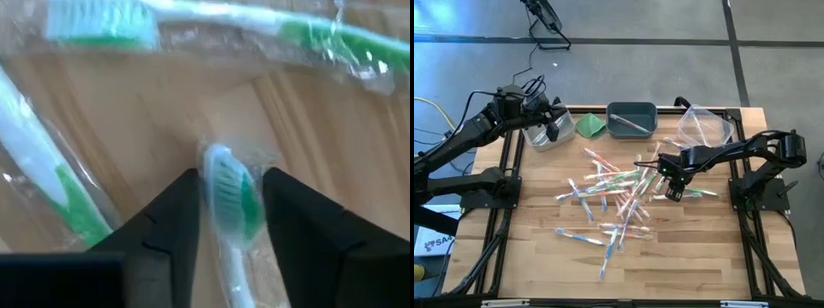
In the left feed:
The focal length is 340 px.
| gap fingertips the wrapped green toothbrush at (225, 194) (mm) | 9 |
